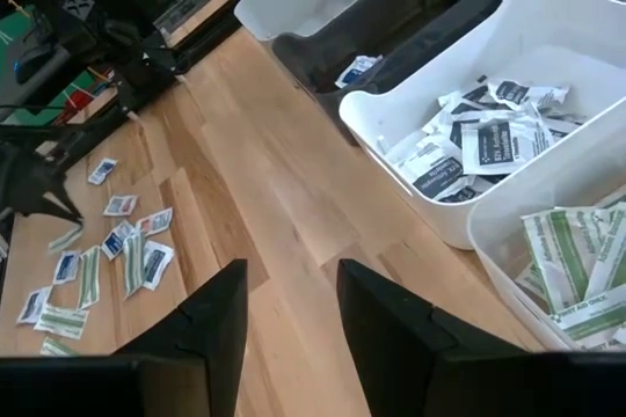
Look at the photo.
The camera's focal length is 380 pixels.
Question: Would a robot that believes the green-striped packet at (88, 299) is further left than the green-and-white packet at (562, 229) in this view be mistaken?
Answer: no

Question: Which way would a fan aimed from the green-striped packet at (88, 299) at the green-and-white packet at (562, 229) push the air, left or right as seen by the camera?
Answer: right

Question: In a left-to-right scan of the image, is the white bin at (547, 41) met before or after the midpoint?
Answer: after

